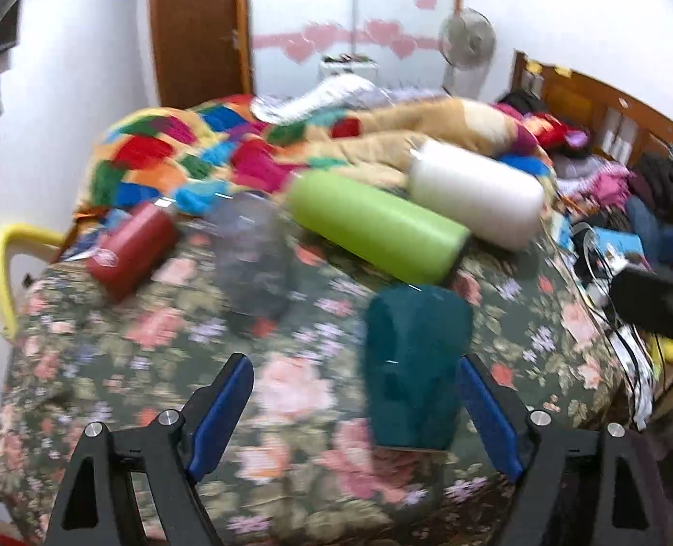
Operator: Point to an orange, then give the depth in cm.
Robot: I'd need a view that shows the orange, and this one doesn't.
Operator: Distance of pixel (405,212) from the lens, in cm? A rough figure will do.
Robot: 23 cm
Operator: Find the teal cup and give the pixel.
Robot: (414,368)
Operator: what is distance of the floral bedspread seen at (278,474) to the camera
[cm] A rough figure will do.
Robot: 15 cm
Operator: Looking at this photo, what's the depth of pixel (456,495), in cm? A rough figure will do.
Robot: 14 cm
